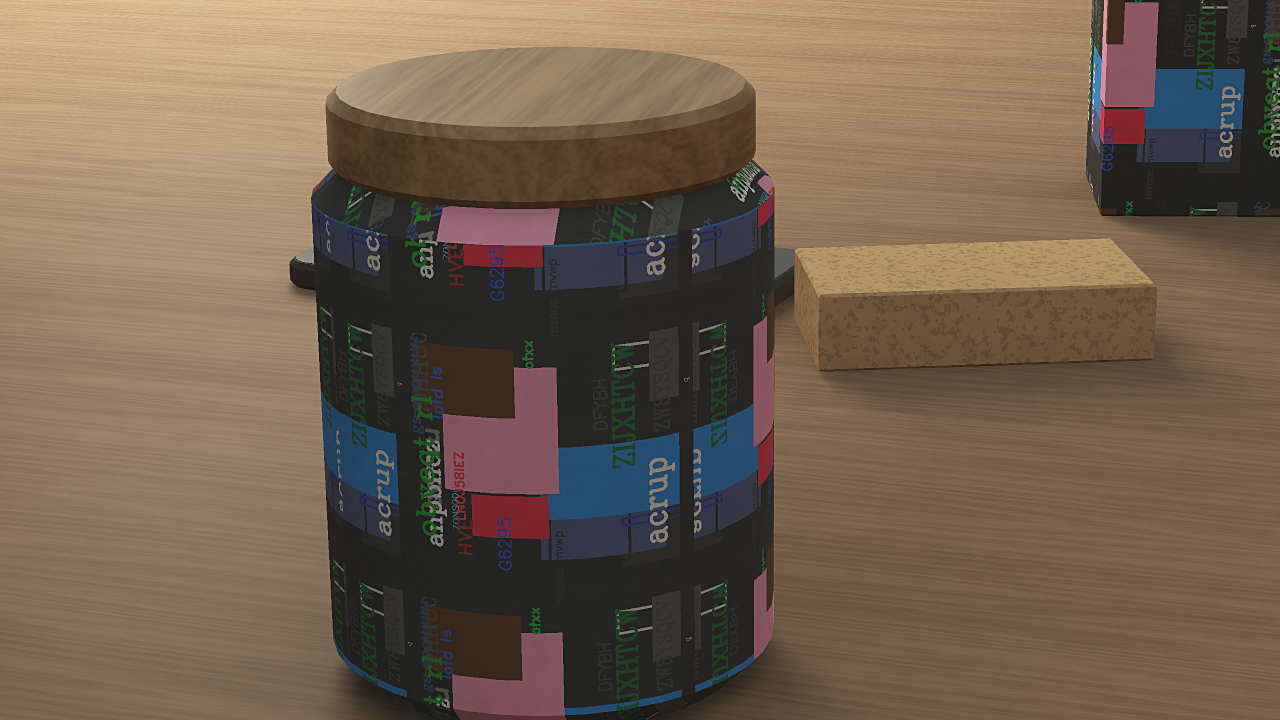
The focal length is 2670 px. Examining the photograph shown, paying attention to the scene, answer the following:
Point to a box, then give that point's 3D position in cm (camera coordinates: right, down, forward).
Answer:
(973,305), at (8.9, -1.5, 71.3)

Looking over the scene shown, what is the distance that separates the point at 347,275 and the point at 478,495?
0.154 ft

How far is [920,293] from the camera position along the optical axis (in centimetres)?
71.1

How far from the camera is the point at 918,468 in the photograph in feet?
2.10

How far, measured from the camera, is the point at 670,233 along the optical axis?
474mm

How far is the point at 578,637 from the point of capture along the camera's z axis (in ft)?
1.61

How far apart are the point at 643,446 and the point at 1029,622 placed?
0.362 ft

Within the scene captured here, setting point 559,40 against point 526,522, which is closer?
point 526,522

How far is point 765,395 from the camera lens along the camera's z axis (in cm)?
50.8

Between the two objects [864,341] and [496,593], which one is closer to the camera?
[496,593]

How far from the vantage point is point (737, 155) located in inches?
19.29

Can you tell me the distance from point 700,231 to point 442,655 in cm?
9.3

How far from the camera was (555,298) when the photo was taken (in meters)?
0.47

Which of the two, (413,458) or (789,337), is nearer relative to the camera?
(413,458)

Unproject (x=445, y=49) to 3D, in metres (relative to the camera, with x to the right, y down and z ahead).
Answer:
(-0.086, -0.137, 1.178)

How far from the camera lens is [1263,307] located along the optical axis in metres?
0.77

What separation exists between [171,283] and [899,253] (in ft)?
0.73

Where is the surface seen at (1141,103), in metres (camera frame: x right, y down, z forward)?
(0.162, -0.083, 0.863)
